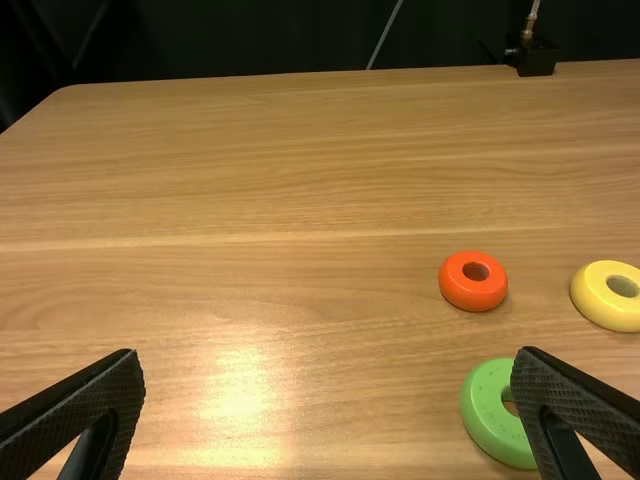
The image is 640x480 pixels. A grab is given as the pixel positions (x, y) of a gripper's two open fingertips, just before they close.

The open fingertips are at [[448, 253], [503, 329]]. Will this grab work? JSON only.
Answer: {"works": true}

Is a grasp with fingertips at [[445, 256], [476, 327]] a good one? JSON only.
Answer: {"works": true}

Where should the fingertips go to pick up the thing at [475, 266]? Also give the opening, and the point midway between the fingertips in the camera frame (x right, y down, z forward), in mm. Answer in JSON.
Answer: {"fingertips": [[422, 273], [521, 305]], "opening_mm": 65, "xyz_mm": [98, 34, 260]}

